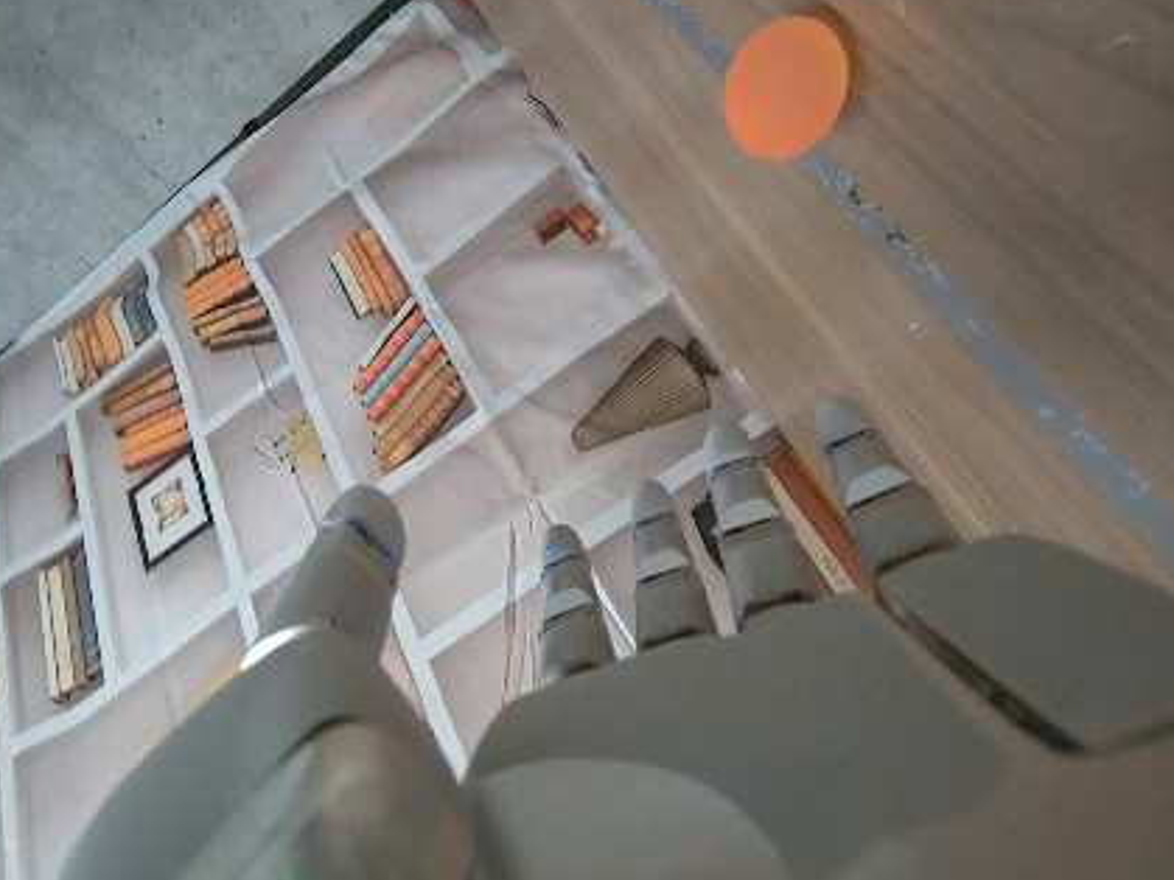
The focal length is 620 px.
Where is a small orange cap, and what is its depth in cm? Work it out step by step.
Location: (785, 88)
Edge pixels: (743, 44), (830, 131)
Size in the image = sqrt((830 - 743)**2 + (131 - 44)**2) = 123 px
Real size ~ 4.3 cm
Depth = focal length * real size / size in the image = 620 * 4.3 / 123 = 21.7 cm
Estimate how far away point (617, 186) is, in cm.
56.8
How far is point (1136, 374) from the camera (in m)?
0.176
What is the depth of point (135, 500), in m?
0.679
